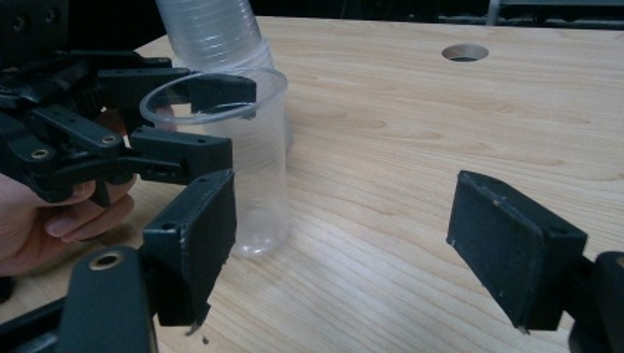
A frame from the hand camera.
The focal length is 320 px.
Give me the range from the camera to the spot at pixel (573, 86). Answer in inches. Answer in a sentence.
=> The distance from the camera to the spot at pixel (573, 86) is 11.4 in.
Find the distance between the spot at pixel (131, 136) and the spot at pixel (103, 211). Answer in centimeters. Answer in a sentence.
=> The 3D distance between the spot at pixel (131, 136) and the spot at pixel (103, 211) comes to 10.4 cm.
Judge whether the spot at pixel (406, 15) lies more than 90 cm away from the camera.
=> Yep.
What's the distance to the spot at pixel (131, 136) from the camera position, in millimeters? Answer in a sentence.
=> From where the picture was taken, the spot at pixel (131, 136) is about 129 mm away.
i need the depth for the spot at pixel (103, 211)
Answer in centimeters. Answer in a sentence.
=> The distance between the lens and the spot at pixel (103, 211) is 20.4 cm.
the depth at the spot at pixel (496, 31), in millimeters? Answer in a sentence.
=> From the lens, the spot at pixel (496, 31) is about 400 mm away.
